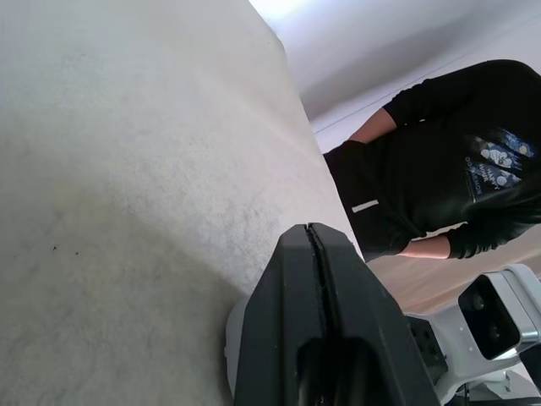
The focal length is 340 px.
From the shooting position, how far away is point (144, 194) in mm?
187

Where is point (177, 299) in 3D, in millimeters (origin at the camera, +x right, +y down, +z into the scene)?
(-50, 50, 174)

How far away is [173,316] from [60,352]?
0.191 ft

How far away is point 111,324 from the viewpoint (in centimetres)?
13.6

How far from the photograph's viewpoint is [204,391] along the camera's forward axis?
0.538 feet

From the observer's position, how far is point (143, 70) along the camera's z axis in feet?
0.796

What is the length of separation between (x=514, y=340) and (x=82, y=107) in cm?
28.3

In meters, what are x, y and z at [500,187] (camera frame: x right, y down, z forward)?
(0.600, -0.047, 0.852)

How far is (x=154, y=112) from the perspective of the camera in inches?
9.10

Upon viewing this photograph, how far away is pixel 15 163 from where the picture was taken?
0.130 m

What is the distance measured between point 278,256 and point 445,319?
0.226m

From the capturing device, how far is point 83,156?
16.1 centimetres

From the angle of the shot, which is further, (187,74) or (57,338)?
(187,74)

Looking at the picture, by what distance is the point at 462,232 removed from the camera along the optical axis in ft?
3.042

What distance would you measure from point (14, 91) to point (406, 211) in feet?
3.023

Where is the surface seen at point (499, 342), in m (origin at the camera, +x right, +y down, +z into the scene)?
(0.146, 0.088, 0.208)

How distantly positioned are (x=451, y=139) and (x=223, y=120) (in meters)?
0.769

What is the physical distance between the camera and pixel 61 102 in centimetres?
16.4

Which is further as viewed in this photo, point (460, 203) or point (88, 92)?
point (460, 203)

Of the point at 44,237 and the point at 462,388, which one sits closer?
the point at 44,237

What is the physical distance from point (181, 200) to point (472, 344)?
0.725 ft

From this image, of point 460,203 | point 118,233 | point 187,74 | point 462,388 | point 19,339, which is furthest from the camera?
point 460,203

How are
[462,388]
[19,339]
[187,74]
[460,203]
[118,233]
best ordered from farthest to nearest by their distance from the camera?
1. [460,203]
2. [187,74]
3. [462,388]
4. [118,233]
5. [19,339]
